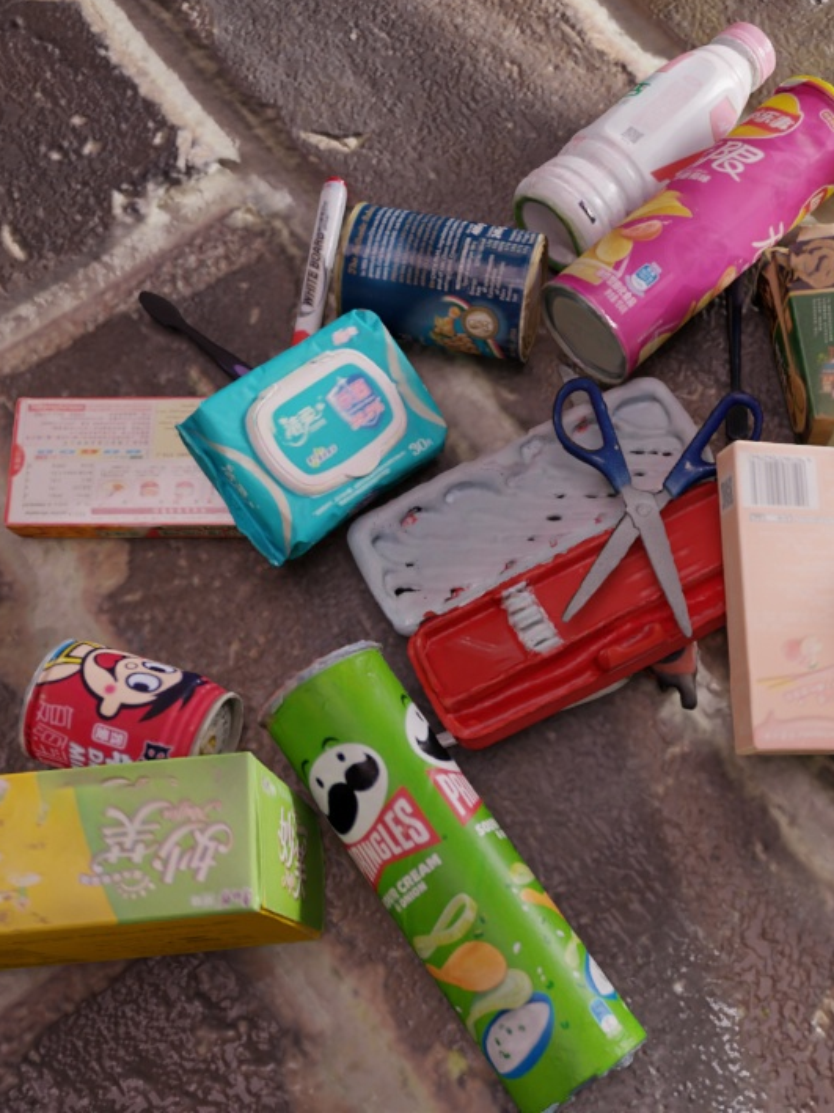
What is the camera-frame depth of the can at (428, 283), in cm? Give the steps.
Edge pixels: (339, 265), (539, 300)
True span parallel to the image plane ≈ 11.7 cm
Apparent span = √((539 − 339)² + (300 − 265)²) = 203 px
Focal length ≈ 1440 px
Distance = focal length × true span / apparent span = 1440 × 11.7 / 203 = 83.0 cm
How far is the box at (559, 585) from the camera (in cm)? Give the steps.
Edge pixels: (351, 552), (722, 554)
True span parallel to the image plane ≈ 19.9 cm
Apparent span = √((722 − 351)² + (554 − 552)²) = 371 px
Distance = focal length × true span / apparent span = 1440 × 19.9 / 371 = 77.2 cm
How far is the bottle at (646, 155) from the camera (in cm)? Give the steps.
Edge pixels: (529, 231), (767, 35)
True span parallel to the image plane ≈ 18.7 cm
Apparent span = √((767 − 529)² + (231 − 35)²) = 308 px
Distance = focal length × true span / apparent span = 1440 × 18.7 / 308 = 87.4 cm
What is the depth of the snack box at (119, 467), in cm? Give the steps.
Edge pixels: (4, 523), (235, 523)
True span parallel to the image plane ≈ 13.0 cm
Apparent span = 235 − 4 = 231 px
Distance = focal length × true span / apparent span = 1440 × 13.0 / 231 = 81.0 cm
